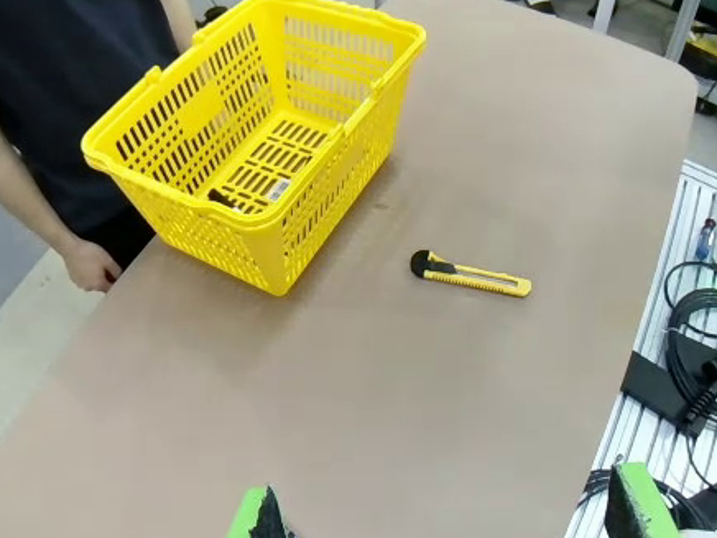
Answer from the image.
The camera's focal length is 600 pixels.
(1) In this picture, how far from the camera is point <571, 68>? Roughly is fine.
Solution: ~93 cm
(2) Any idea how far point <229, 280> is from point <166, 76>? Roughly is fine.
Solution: ~25 cm
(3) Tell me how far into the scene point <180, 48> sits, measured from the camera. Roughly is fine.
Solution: ~94 cm
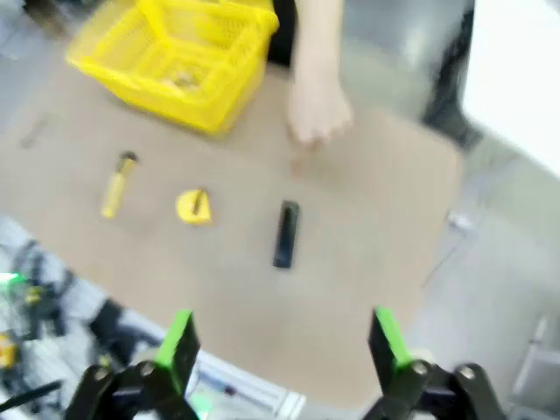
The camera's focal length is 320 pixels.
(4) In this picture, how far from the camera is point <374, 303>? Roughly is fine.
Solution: ~55 cm
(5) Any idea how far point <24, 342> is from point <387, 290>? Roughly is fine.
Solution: ~95 cm
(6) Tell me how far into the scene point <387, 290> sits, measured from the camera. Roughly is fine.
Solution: ~55 cm
